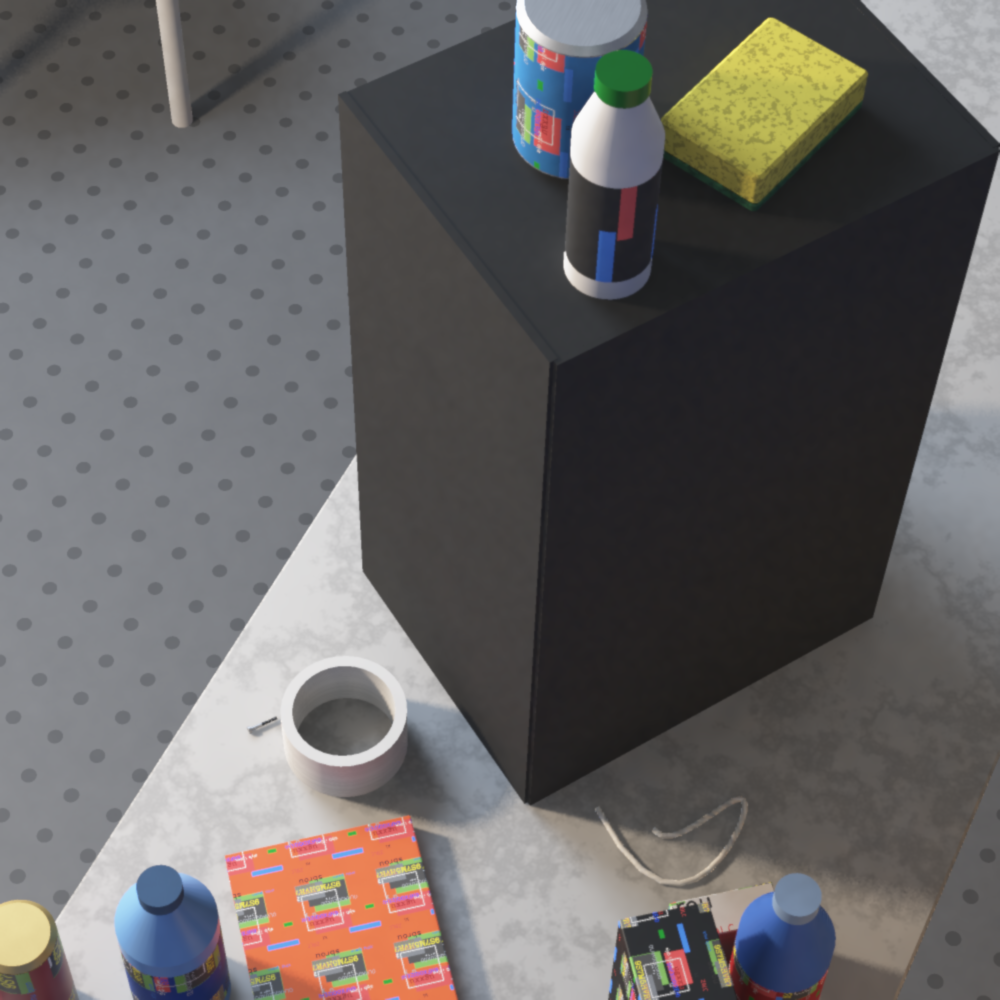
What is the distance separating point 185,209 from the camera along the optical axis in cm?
323.4

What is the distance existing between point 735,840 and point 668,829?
5.0cm

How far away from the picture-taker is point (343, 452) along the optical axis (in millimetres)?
3018

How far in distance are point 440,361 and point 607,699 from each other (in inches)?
13.06

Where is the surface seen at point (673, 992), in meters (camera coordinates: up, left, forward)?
(-0.309, -0.109, 1.548)

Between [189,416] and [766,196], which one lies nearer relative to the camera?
[766,196]

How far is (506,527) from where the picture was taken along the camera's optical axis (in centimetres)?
157.7

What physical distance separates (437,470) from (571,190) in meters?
0.339

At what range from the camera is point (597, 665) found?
1.706 meters

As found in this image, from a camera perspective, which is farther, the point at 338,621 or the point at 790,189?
the point at 338,621

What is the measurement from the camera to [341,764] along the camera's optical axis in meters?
1.786

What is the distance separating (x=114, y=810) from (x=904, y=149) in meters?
1.530

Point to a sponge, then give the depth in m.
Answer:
(762,113), 1.452 m

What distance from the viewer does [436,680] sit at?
1882 millimetres

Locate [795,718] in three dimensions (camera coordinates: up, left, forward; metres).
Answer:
(-0.166, -0.224, 1.869)

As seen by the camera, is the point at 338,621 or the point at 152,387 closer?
the point at 338,621

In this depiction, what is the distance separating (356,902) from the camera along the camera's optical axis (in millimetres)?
1757

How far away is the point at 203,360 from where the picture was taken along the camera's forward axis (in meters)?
3.094
